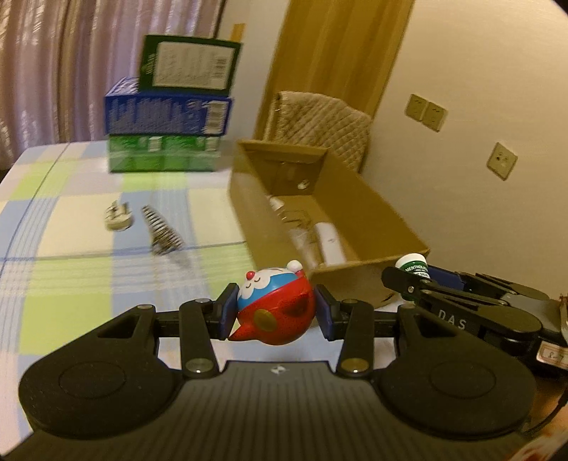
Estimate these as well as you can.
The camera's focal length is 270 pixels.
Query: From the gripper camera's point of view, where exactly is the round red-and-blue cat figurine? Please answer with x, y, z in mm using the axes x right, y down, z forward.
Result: (-1, 36, 125)
